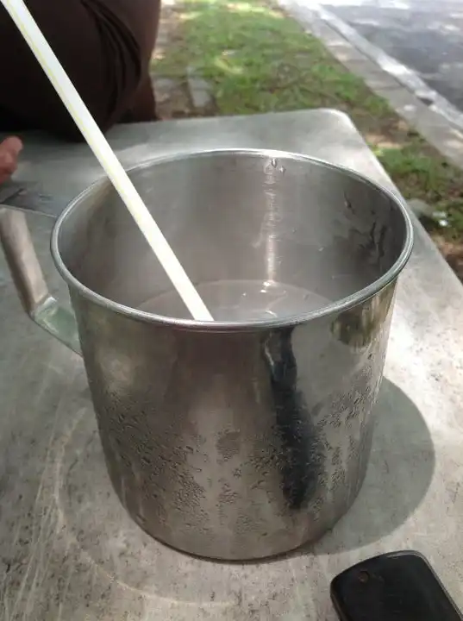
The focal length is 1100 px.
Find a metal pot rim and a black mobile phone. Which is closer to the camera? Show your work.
Metal pot rim: at (237, 324), depth ~ 32.3 cm
Black mobile phone: at (391, 591), depth ~ 36.7 cm
Depths: 32.3 < 36.7
Closer: metal pot rim
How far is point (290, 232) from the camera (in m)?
0.44
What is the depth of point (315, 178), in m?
0.41
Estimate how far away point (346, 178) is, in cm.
40.2
